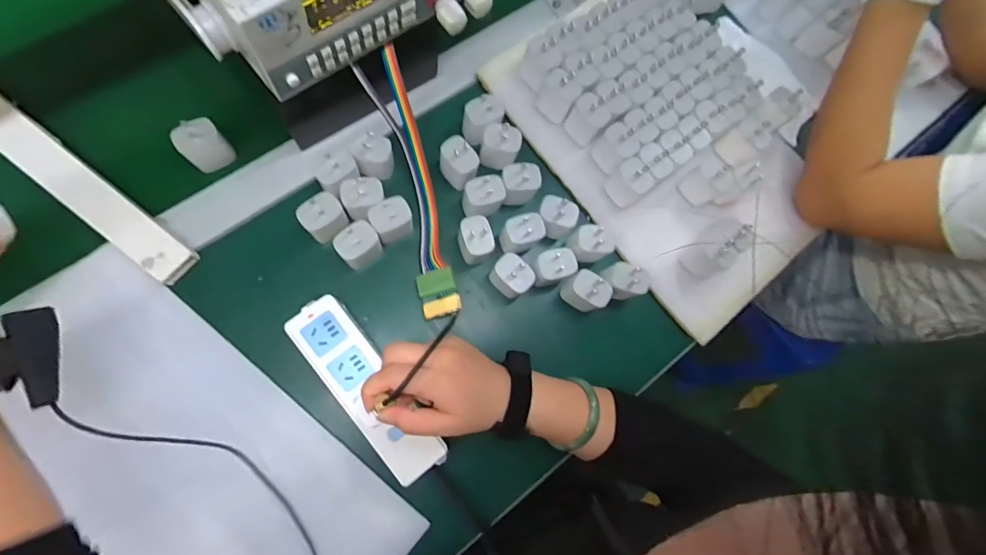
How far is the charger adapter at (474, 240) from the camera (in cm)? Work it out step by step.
Edge pixels: (477, 215), (477, 264)
True size ≈ 5.2 cm
Size in the image = 264 - 215 = 49 px
Focal length ≈ 440 px
Distance from the camera = focal length · true size / size in the image = 440 · 5.2 / 49 = 46.7 cm
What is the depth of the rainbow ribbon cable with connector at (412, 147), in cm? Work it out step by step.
Edge pixels: (383, 50), (458, 310)
True size ≈ 27.9 cm
Size in the image = √((458 - 383)² + (310 - 50)²) = 271 px
Distance from the camera = focal length · true size / size in the image = 440 · 27.9 / 271 = 45.3 cm
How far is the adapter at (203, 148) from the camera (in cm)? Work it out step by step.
Edge pixels: (182, 120), (222, 168)
True size ≈ 6.4 cm
Size in the image = √((222 - 182)² + (168 - 120)²) = 62 px
Distance from the camera = focal length · true size / size in the image = 440 · 6.4 / 62 = 45.4 cm
